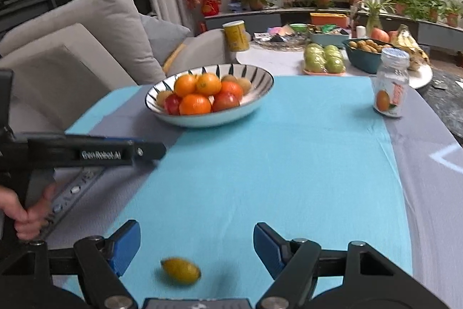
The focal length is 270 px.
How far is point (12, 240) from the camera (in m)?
0.183
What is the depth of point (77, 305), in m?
0.050
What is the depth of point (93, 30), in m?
0.553
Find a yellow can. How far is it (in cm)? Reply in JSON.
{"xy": [238, 38], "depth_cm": 95.5}
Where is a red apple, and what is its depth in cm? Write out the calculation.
Position in the image: (224, 101)
Edge pixels: (213, 103), (236, 97)
Span in the image = sqrt((236 - 213)^2 + (103 - 97)^2) = 24 px
True span ≈ 2.8 cm
Distance from the camera = focal length * true span / span in the image = 270 * 2.8 / 24 = 31.5 cm
